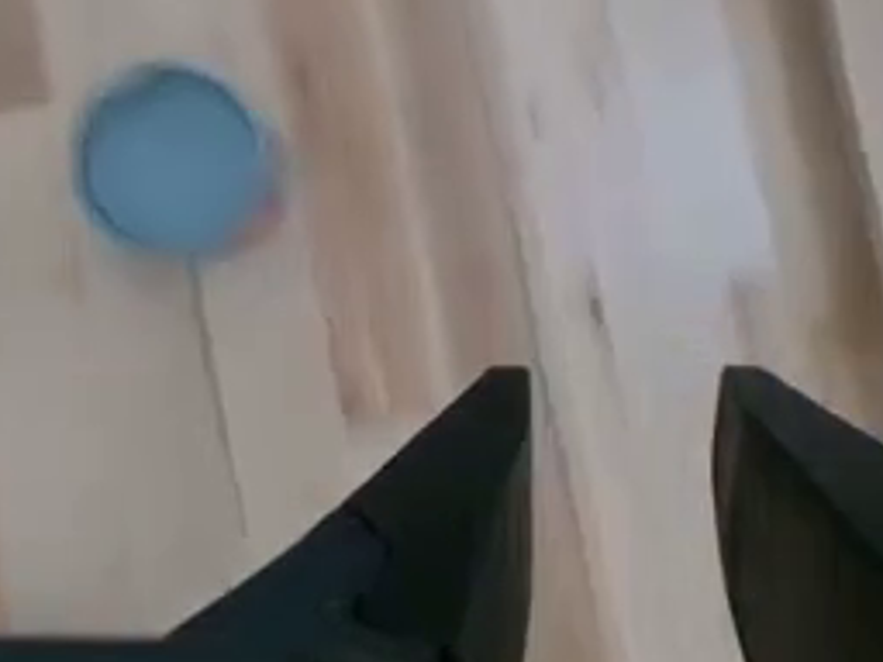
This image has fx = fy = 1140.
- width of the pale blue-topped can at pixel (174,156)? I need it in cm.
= 6.9
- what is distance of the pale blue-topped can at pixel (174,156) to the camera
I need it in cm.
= 38.2
